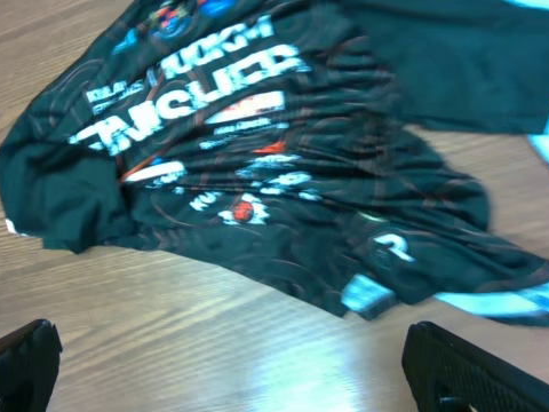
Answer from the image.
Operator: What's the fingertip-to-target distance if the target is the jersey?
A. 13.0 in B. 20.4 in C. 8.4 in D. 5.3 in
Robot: A
